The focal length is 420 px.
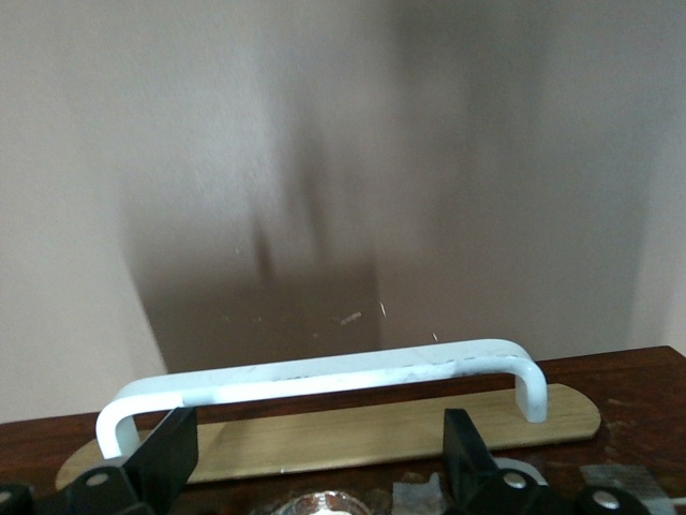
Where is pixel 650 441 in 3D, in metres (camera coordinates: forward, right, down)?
(0.158, 0.117, 0.069)

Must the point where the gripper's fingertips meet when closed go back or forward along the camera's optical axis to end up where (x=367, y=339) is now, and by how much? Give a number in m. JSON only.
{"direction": "forward", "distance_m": 0.151}

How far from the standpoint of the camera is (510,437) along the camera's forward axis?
0.516 feet

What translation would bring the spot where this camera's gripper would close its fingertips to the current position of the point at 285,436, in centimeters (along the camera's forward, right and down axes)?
(0.3, -1.4, 0.8)

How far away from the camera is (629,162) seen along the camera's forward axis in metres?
0.269

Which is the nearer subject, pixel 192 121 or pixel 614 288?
pixel 192 121

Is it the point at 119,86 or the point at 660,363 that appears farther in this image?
the point at 119,86

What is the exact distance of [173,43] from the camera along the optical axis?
23.7cm

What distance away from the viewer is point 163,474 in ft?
0.410

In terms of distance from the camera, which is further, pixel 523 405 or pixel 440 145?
pixel 440 145

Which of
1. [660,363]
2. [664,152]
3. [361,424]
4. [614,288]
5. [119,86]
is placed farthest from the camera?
[614,288]

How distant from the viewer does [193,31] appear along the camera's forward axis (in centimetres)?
23.5

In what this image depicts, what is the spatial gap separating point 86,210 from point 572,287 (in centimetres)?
34.4

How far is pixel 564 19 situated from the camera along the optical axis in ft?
0.776

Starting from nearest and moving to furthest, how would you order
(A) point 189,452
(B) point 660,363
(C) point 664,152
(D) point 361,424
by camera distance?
(A) point 189,452
(D) point 361,424
(B) point 660,363
(C) point 664,152

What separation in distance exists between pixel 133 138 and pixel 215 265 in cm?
9.5

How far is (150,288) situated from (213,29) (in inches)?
6.89

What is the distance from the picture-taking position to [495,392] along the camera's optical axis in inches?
7.03

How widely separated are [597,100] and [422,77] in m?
0.110

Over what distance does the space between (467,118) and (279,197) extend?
129mm

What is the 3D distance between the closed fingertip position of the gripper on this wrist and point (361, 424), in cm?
1.8

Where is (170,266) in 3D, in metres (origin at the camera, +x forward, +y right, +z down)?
(0.290, -0.123, 0.003)

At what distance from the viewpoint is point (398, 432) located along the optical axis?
164 millimetres

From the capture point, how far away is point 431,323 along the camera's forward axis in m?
0.312

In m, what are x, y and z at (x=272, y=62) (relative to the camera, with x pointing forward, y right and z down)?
(0.242, -0.043, -0.117)

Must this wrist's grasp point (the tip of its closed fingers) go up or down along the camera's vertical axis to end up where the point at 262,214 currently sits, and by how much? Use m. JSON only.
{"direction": "up", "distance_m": 0.094}

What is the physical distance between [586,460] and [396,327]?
0.556 ft
